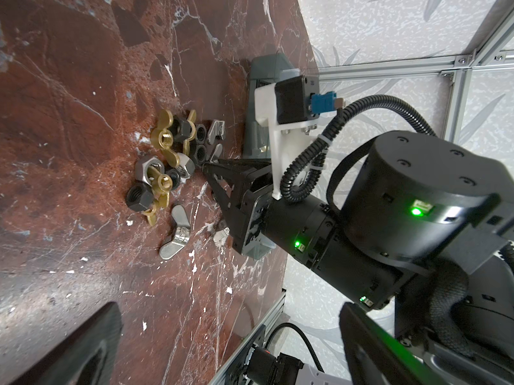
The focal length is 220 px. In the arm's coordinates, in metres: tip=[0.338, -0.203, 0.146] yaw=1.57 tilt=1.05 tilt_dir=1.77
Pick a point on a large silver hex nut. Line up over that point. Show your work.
Large silver hex nut: pixel (148, 161)
Going straight down, the gripper lands at: (76, 238)
Offset right in the picture: about 0.059 m
Offset up in the picture: about 0.046 m
Picture right, in the arm's axes = (cos(yaw), sin(yaw)) = (cos(1.57), sin(1.57)) = (0.001, 1.000)
Picture up, in the arm's axes = (-sin(yaw), cos(yaw)) = (-1.000, 0.001)
Move = offset right * picture right + offset up * picture up = 0.059 * (0.001, 1.000) + 0.046 * (-1.000, 0.001) = (-0.046, 0.059) m
New position = tip + move = (0.338, -0.203) + (-0.046, 0.059) = (0.292, -0.144) m
Distance to move = sqrt((-0.046)^2 + 0.059^2) = 0.075 m
Lined up before the move (within 0.02 m)? 0.075 >= 0.02, so no
